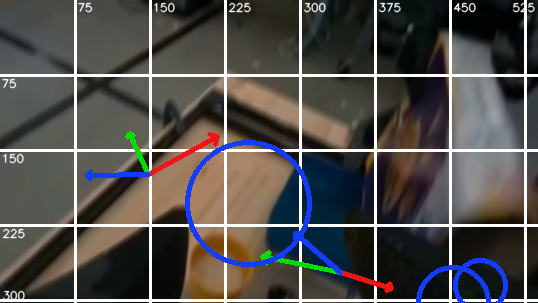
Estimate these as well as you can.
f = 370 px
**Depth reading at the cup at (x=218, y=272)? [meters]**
0.46 m

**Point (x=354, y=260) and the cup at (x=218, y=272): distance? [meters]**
0.39 m

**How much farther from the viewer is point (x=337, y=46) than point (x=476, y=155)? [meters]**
2.95 m

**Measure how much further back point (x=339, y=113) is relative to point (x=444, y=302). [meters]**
2.39 m

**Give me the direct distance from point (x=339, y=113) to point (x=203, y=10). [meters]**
1.53 m

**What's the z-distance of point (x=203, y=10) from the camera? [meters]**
3.08 m

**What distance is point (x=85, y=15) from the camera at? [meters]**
2.63 m

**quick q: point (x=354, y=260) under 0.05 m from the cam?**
no

